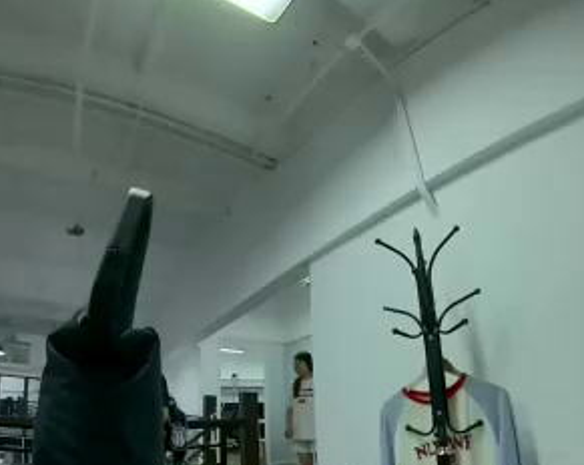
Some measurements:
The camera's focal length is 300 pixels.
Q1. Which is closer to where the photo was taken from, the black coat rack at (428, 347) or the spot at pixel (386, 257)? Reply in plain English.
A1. It's the black coat rack at (428, 347).

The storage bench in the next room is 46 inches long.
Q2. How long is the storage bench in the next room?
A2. The storage bench is 46 inches long.

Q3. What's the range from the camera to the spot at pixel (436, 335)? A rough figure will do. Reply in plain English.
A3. Estimated at 0.9 m.

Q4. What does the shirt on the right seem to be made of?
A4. Soft fabric

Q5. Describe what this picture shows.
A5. It is a tilted, low view of a white-walled indoor space with a shirt hung on a black stand at the right, a dark object standing at the left, and a person farther back.

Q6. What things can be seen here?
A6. There is a coat rack, a hanging shirt, a dark upright object, a person in the background, a ceiling light and white walls.

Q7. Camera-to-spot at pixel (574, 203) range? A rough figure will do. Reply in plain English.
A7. Looks like 0.8 m.

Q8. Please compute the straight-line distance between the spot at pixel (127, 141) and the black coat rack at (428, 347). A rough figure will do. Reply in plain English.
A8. Roughly 3.3 m in a straight line.

